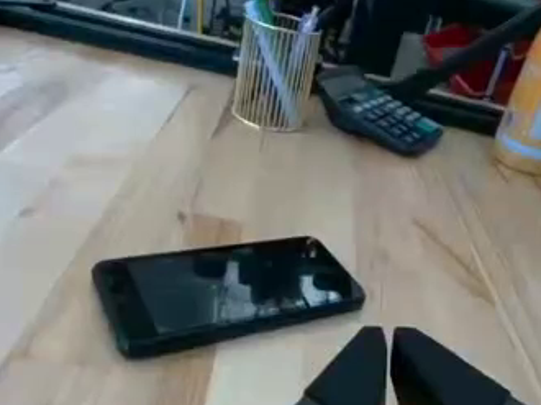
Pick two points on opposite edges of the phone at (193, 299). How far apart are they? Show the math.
Physical size ≈ 15.0 cm
Opposite edges: (105, 311), (352, 280)
Size in pixels = √((352 - 105)² + (311 - 280)²) = 249 px
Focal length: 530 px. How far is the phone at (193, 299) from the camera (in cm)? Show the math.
Distance from the camera = focal length × physical size / size in pixels = 530 × 15.0 / 249 = 31.9 cm
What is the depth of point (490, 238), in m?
0.466
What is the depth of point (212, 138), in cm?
49.3
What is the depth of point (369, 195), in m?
0.475
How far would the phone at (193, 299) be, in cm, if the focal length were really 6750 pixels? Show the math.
Distance from the camera = focal length × physical size / size in pixels = 6750 × 15.0 / 249 = 406.6 cm
